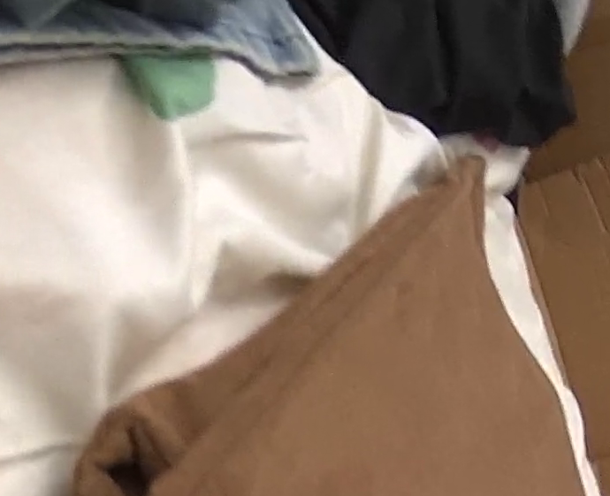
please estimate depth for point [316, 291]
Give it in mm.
About 211 mm.
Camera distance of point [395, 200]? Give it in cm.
I'd estimate 29.0 cm.
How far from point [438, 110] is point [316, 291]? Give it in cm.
approx 17.3 cm
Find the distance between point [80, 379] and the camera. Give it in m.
Its depth is about 0.134 m.
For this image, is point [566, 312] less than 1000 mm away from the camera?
Yes
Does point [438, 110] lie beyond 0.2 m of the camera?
Yes
